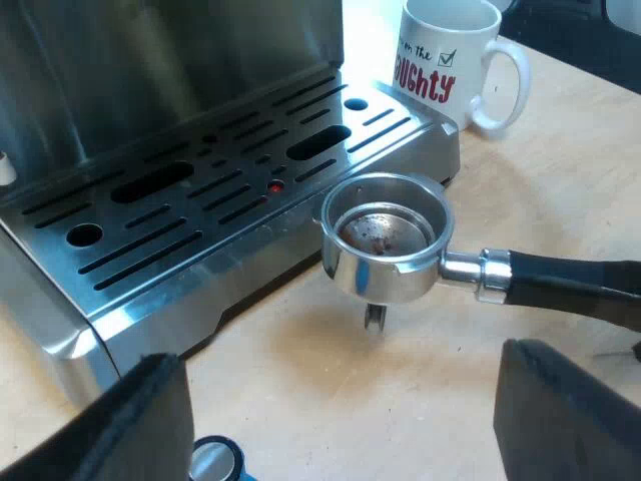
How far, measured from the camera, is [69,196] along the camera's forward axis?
364 millimetres

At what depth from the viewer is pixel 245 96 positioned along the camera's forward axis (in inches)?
17.92

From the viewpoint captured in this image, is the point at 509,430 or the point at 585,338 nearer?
the point at 509,430

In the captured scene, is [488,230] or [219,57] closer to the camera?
[219,57]

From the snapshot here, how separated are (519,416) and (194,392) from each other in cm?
25.9

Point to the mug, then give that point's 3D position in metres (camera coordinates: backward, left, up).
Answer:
[451, 60], at (-0.491, -0.098, 0.157)

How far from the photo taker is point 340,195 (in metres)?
0.308

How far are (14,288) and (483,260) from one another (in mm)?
237

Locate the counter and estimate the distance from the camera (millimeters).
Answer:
(331, 381), 350 millimeters

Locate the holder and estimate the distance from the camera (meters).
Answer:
(386,241), 0.305 meters

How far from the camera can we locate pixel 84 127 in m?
0.373

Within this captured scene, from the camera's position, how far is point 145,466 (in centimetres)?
9.4

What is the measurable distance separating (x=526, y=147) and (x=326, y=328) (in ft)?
0.901

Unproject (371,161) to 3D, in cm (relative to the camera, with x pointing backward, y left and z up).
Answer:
(-40.8, -2.8, 6.3)

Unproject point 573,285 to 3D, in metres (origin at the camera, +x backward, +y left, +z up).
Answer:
(-0.277, -0.111, -0.013)

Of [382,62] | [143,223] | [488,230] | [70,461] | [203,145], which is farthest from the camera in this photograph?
[382,62]

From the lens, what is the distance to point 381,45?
2.166 feet

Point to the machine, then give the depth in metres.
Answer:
[200,180], 0.384 metres

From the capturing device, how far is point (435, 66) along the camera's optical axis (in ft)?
1.631

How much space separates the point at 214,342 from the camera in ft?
1.195

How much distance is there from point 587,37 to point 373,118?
2.733 ft
